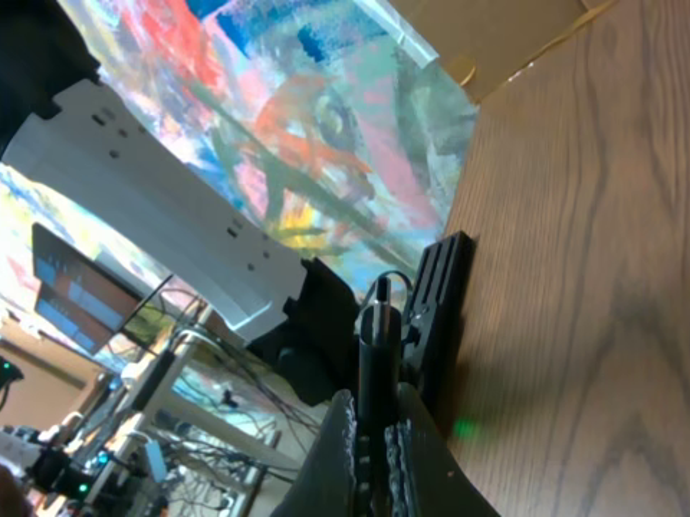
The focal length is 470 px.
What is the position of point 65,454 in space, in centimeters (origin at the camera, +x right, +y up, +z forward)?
(-74.3, -52.2, 126.0)

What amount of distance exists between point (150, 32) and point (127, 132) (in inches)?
31.44

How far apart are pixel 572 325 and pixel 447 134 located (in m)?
0.603

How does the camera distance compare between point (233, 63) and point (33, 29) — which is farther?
point (233, 63)

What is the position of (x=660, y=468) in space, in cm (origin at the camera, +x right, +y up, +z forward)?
(16.5, -11.0, 23.6)

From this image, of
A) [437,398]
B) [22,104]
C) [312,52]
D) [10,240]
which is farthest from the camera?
[10,240]

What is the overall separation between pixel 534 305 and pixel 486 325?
5.0 centimetres

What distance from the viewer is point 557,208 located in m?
0.437

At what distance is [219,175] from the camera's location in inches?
48.34

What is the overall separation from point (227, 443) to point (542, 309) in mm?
1470

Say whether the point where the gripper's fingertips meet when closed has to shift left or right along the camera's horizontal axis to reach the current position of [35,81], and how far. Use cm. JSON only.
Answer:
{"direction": "left", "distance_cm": 17.7}

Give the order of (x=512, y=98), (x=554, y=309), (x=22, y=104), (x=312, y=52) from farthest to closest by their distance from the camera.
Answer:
(x=312, y=52)
(x=512, y=98)
(x=554, y=309)
(x=22, y=104)

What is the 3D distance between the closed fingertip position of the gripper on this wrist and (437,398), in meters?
0.338

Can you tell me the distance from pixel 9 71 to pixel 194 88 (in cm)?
82.4

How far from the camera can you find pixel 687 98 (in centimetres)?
38.4

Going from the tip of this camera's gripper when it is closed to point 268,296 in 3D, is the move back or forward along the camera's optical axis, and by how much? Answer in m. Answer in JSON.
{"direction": "forward", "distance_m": 0.238}

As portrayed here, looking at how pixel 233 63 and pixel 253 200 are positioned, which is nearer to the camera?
pixel 233 63

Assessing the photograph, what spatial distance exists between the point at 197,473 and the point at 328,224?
171.7cm

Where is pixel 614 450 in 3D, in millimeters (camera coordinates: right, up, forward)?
(155, -110, 261)

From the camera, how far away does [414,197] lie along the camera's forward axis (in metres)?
1.025

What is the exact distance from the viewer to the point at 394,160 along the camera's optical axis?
970 millimetres

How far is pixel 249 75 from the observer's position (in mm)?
944

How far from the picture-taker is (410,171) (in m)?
0.977

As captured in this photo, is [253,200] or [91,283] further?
[91,283]

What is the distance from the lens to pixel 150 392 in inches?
56.17

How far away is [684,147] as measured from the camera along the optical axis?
0.354m

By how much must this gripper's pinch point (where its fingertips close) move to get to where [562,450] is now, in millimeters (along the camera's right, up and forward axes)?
(133, -86, 191)
